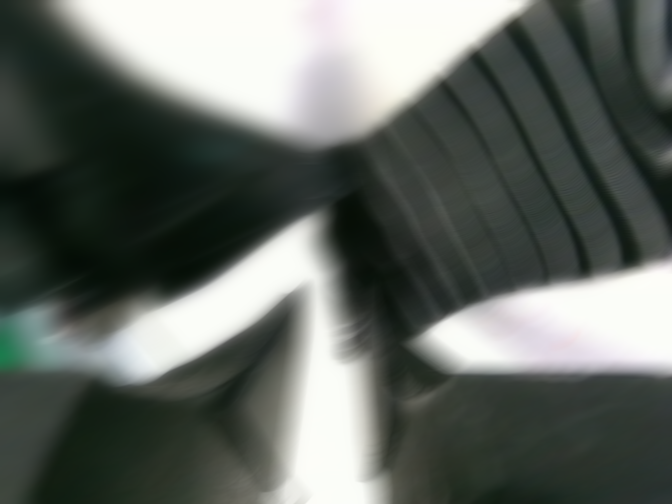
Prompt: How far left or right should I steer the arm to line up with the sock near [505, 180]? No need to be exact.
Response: 60 mm right

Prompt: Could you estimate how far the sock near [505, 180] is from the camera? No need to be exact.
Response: 139 mm

